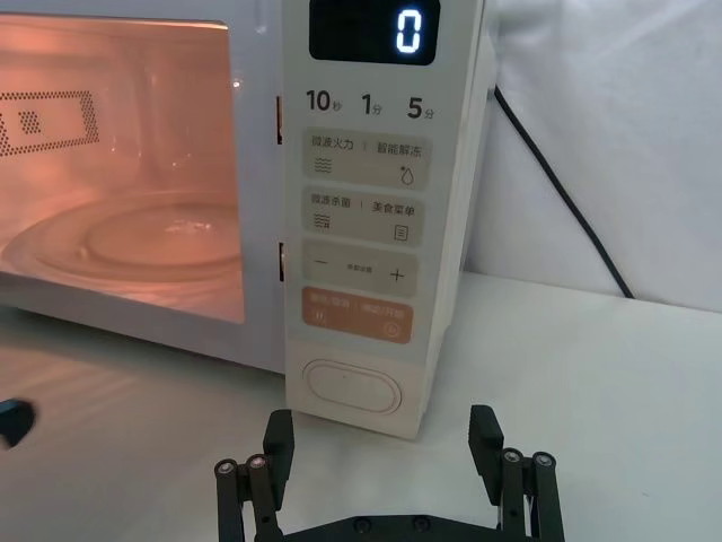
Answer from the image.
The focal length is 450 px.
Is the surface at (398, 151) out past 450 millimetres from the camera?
No.
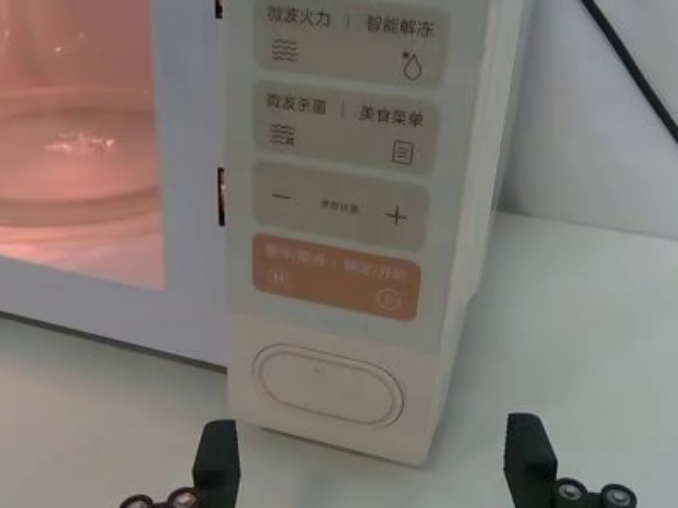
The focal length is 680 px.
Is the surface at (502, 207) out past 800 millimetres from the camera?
No.
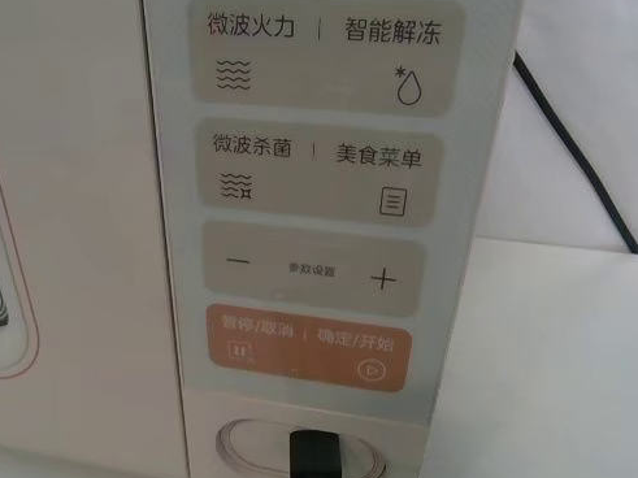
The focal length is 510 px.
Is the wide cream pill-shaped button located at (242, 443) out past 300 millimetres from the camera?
No.
